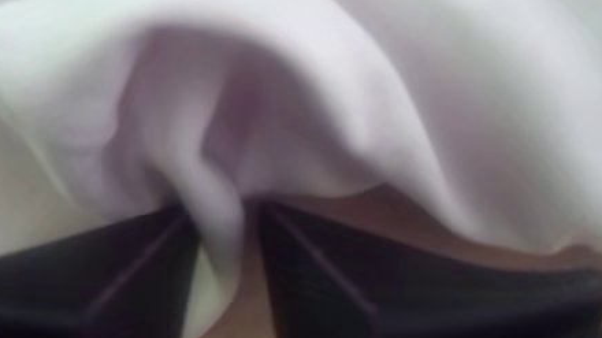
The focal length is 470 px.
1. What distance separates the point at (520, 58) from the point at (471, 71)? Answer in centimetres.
~1.1 cm
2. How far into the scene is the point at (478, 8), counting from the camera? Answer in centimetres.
About 8.5 cm from the camera.
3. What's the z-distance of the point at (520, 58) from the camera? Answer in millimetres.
Approximately 84 mm.
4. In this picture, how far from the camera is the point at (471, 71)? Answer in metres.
Approximately 0.088 m.
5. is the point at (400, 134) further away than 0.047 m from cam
yes
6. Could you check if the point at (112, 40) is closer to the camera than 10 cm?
yes
